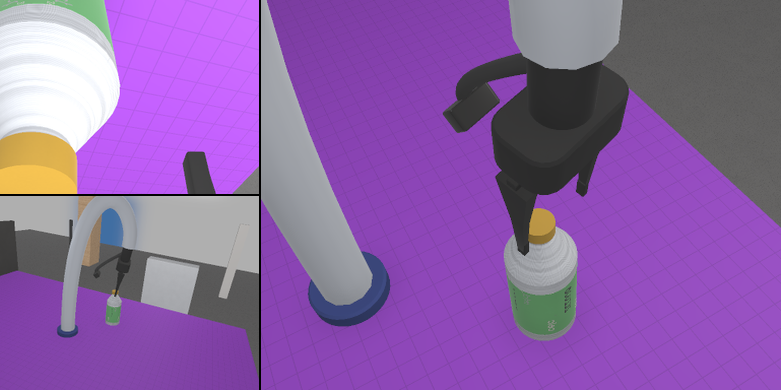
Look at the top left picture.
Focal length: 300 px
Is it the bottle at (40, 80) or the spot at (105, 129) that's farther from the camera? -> It's the spot at (105, 129).
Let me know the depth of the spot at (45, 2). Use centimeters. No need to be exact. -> The camera is 12 centimeters from the spot at (45, 2).
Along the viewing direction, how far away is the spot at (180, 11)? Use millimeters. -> Close to 243 millimeters.
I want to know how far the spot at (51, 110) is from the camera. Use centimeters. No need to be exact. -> That's 10 centimeters.
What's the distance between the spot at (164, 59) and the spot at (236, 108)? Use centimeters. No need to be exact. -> About 11 centimeters.
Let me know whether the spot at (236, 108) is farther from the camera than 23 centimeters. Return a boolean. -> True
